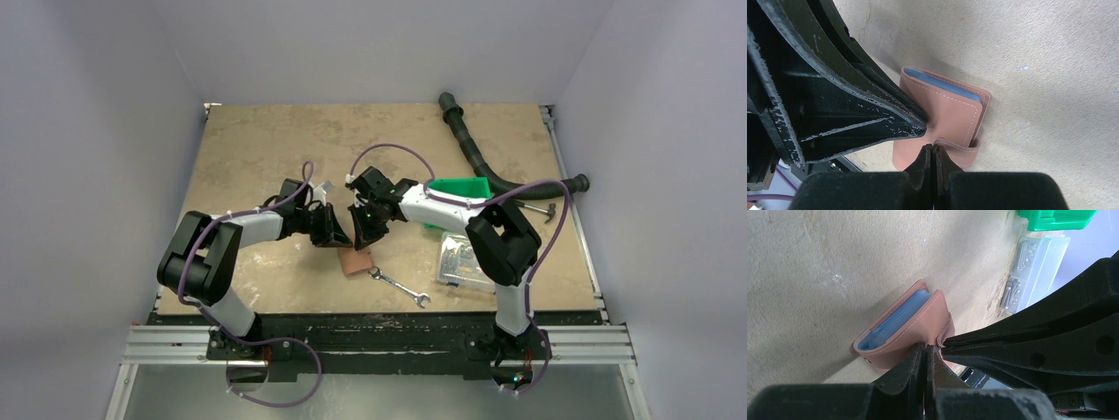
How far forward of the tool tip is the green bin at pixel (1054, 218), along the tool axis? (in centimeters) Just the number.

16

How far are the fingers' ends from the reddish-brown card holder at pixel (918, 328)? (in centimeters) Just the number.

2

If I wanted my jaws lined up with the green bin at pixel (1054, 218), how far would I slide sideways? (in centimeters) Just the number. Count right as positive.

+15

